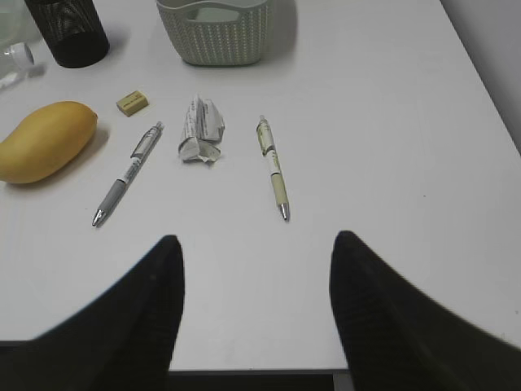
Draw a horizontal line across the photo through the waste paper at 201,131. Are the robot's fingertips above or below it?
Below
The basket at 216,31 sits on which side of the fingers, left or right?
Left
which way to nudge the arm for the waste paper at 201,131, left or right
Left
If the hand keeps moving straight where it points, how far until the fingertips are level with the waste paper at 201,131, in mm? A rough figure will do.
321mm
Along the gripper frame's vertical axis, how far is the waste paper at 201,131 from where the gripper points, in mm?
59mm down
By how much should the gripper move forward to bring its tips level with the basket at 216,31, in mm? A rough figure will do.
418mm
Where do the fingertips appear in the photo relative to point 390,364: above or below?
Above
